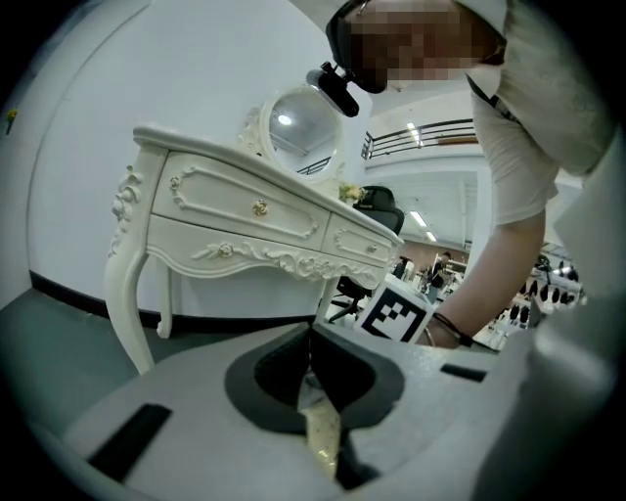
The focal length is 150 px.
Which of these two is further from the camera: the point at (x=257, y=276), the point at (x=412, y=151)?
When the point at (x=257, y=276) and the point at (x=412, y=151) are compared by camera distance, the farther is the point at (x=412, y=151).

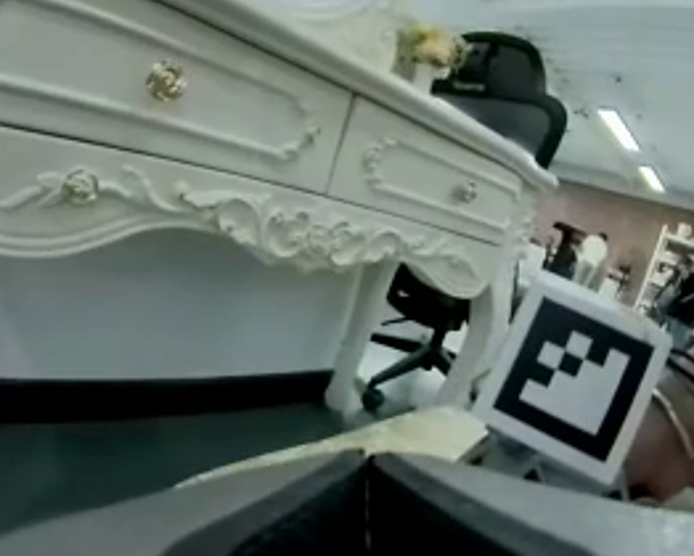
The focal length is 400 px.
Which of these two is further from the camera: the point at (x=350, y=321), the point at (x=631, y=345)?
When the point at (x=350, y=321) and the point at (x=631, y=345) are compared by camera distance, the farther is the point at (x=350, y=321).

